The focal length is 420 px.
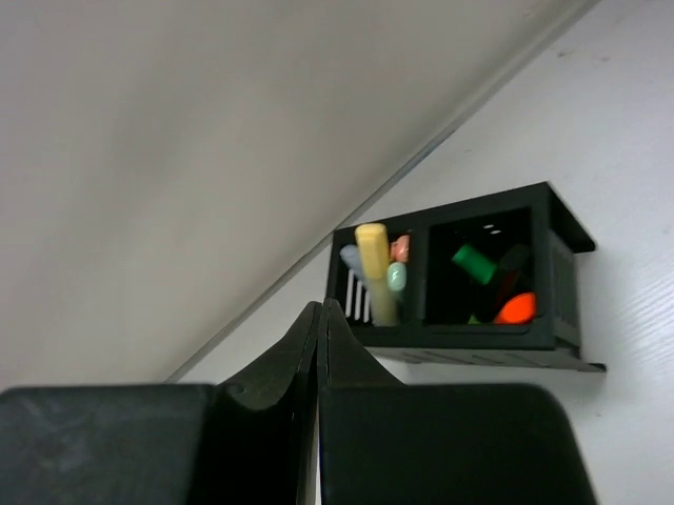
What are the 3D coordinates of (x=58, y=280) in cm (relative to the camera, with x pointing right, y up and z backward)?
(-35.5, -3.1, -52.1)

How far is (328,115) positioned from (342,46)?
0.245 feet

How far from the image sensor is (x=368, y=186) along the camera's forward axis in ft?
1.827

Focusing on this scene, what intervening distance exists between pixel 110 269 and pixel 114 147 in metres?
0.191

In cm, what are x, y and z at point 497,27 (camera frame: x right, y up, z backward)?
(16.7, 24.0, -43.4)

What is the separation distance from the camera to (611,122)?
370 mm

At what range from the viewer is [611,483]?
0.296 meters

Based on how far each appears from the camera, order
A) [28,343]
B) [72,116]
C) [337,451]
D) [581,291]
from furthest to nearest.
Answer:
[28,343]
[72,116]
[581,291]
[337,451]

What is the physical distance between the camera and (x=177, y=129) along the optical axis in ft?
1.362

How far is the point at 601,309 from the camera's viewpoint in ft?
1.090

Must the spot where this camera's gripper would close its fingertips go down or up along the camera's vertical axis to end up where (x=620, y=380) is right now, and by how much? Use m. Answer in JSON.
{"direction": "down", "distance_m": 0.075}

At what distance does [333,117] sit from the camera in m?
0.459

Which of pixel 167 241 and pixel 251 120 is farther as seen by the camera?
pixel 167 241

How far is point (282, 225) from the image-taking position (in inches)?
22.33

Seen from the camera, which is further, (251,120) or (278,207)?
(278,207)

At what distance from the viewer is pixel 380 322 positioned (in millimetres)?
372

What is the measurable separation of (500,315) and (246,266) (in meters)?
0.419

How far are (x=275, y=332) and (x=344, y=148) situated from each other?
0.924ft

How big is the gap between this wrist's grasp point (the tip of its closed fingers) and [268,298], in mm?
509

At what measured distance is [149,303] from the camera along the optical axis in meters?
0.608

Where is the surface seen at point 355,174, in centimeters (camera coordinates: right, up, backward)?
(2.1, 10.5, -53.5)

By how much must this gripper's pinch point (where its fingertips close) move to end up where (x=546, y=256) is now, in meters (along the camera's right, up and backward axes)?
(0.128, 0.019, -0.096)

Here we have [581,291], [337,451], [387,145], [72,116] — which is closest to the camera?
[337,451]

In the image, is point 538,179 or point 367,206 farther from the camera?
point 367,206

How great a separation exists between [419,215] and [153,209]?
322 mm

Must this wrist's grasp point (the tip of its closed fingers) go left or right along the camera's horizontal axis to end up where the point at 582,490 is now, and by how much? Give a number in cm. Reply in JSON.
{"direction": "right", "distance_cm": 2.2}

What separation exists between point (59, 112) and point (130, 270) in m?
0.233
